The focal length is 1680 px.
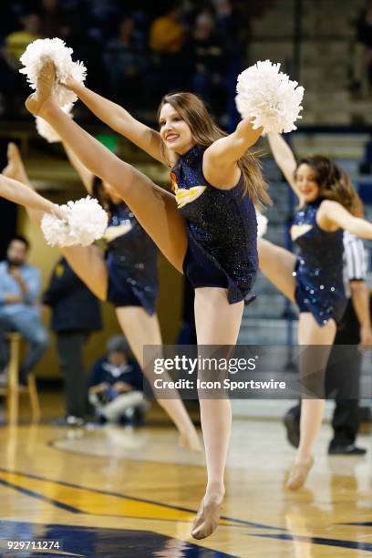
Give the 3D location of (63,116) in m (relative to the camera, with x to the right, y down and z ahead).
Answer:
(-0.42, -0.55, 5.69)

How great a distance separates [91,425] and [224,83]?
4308 millimetres

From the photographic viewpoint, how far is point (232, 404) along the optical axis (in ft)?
47.3

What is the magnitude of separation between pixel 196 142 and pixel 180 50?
10744 millimetres

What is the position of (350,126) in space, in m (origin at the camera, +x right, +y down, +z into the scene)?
(1.53, -1.42, 15.59)

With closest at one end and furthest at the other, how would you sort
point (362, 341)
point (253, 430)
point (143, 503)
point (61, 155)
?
point (143, 503)
point (362, 341)
point (253, 430)
point (61, 155)

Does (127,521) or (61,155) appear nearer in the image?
(127,521)

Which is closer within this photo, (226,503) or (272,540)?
(272,540)

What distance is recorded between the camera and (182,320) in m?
20.8

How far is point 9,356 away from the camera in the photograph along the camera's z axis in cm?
1454

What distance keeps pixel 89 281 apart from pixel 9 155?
101cm

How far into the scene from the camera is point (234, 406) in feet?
47.1

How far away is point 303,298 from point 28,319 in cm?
657

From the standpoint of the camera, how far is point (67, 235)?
5897 millimetres

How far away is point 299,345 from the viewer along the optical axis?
26.1 ft

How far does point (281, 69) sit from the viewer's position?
1601cm

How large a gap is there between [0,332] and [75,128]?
8674mm

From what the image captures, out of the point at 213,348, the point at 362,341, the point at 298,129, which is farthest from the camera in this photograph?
the point at 298,129

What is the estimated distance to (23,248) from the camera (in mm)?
14501

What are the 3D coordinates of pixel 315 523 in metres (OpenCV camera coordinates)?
(0.51, 0.96, 6.59)

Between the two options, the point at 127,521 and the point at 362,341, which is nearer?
the point at 127,521

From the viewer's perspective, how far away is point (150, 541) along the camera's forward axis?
5884 mm

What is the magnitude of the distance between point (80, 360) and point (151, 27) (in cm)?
566
